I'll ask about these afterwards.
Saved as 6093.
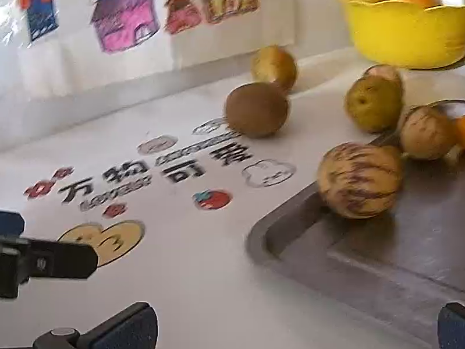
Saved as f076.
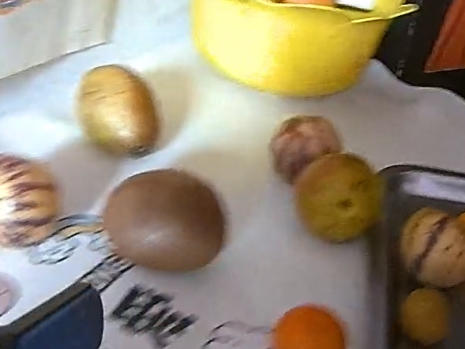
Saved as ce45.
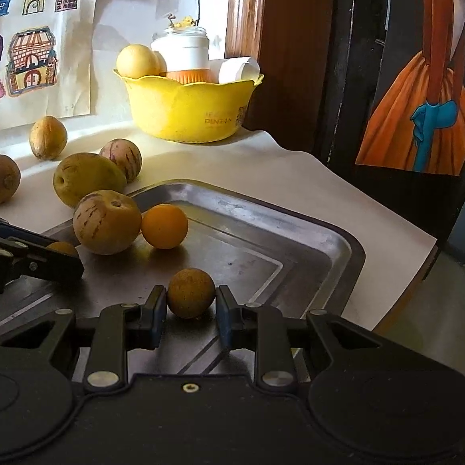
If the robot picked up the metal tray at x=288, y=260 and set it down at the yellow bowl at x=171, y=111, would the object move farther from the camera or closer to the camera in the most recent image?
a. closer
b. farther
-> b
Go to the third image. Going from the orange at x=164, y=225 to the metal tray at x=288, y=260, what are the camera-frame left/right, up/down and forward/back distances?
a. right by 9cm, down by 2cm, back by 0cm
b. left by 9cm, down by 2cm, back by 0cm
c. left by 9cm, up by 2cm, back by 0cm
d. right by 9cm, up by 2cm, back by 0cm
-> a
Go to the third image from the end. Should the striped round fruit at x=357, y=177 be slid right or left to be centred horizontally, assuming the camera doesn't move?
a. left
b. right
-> a
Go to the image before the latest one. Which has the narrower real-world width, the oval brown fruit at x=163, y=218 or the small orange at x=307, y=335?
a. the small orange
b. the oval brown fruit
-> a
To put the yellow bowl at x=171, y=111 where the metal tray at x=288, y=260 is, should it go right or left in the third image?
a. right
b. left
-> a
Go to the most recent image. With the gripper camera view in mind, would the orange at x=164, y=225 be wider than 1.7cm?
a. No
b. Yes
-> b
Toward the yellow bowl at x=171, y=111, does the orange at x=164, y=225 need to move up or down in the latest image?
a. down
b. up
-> b
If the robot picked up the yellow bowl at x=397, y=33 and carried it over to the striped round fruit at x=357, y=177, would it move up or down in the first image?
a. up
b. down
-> b
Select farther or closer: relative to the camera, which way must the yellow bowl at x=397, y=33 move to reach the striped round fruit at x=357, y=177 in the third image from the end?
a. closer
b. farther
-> a
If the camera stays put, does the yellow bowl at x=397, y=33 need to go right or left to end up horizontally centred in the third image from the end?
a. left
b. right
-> a
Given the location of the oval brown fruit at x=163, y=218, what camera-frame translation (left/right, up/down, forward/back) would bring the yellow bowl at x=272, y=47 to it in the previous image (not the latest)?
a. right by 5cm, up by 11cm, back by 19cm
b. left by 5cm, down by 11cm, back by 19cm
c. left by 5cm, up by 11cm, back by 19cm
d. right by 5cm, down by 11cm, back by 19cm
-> b
